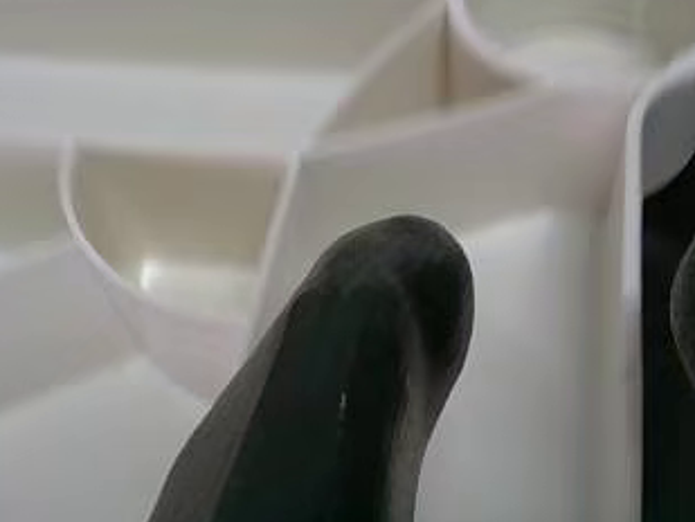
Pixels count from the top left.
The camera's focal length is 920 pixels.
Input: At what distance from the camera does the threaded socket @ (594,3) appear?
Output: 16.6 centimeters
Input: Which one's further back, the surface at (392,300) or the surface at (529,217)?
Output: The surface at (529,217)
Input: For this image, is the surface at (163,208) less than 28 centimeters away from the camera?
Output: Yep
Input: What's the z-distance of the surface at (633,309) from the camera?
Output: 12.2 centimeters
